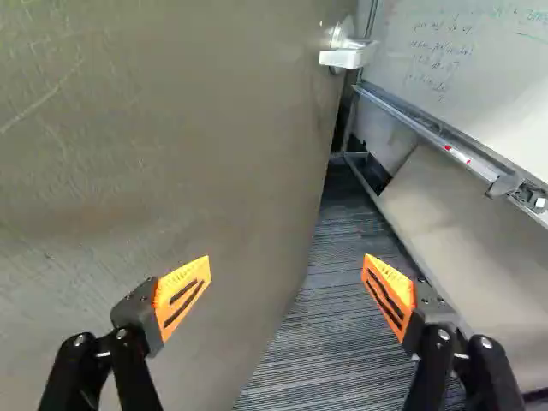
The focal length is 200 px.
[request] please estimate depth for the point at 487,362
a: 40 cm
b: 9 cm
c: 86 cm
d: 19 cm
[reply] b
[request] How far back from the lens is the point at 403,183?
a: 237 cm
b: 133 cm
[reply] b
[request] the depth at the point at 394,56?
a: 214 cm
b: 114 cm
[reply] b
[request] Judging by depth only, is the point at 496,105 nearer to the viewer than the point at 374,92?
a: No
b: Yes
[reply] b
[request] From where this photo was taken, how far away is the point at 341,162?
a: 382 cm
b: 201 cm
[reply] b
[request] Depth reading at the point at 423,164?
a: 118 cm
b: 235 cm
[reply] a
